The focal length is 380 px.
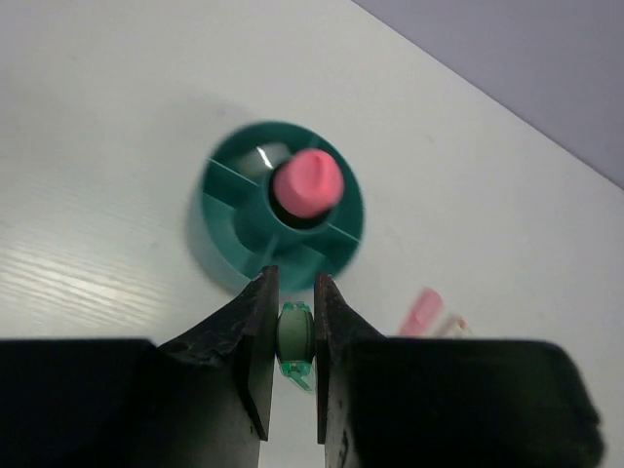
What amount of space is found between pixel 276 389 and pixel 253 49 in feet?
1.26

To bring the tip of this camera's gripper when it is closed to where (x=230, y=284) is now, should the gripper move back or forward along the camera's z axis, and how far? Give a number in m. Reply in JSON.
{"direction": "forward", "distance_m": 0.179}

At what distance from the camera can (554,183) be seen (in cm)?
66.9

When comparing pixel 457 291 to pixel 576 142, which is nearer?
pixel 457 291

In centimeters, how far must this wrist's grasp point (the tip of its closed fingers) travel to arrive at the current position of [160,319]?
24.0

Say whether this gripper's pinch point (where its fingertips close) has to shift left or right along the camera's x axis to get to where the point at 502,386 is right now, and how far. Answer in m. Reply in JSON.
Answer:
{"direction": "right", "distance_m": 0.021}

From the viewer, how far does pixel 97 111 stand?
0.36 metres

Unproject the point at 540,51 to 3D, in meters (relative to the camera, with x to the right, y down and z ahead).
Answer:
(0.328, -0.267, 0.543)

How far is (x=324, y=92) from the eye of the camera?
48.5 centimetres

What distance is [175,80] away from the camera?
1.312ft

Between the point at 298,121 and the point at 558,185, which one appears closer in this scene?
the point at 298,121

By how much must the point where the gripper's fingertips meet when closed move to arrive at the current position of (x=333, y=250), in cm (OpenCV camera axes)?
(2.7, -0.5, 21.1)

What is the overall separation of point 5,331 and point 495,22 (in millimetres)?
655

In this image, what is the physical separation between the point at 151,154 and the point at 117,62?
0.10m

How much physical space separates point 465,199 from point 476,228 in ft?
0.15

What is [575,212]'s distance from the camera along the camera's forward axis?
2.220 ft

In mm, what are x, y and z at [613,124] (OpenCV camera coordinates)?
(500, -188, 628)

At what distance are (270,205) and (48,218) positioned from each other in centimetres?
19.5

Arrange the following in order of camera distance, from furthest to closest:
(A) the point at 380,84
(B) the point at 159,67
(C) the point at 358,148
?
(A) the point at 380,84
(C) the point at 358,148
(B) the point at 159,67

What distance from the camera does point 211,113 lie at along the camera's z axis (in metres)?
0.41

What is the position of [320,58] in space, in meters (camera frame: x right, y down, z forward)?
(0.011, -0.234, 0.496)

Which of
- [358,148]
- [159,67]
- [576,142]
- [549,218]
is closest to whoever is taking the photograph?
[159,67]

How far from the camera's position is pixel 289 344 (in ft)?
0.43

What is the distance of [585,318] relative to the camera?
2.021 feet

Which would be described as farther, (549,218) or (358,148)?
(549,218)

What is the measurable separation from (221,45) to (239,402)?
0.45 m

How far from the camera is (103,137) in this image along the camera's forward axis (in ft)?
1.17
